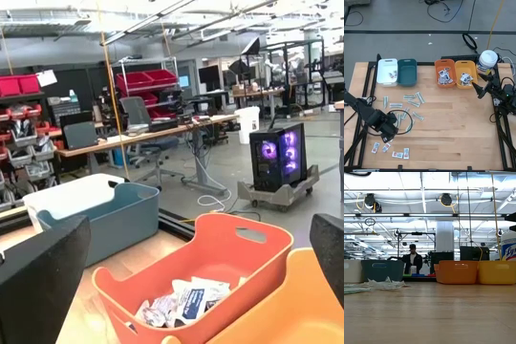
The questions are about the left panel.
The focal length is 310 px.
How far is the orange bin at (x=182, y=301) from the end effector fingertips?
10.5 in.
